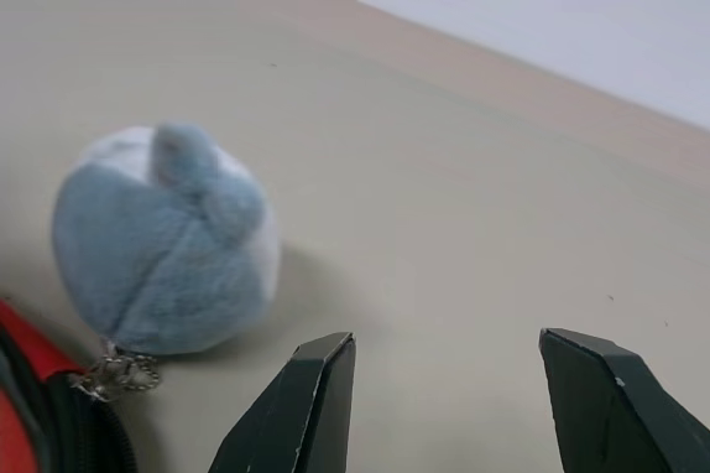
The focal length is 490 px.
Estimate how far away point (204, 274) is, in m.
0.14
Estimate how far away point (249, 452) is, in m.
0.06
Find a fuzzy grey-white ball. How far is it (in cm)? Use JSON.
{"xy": [168, 253], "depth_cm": 13.9}
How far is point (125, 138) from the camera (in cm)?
14.3
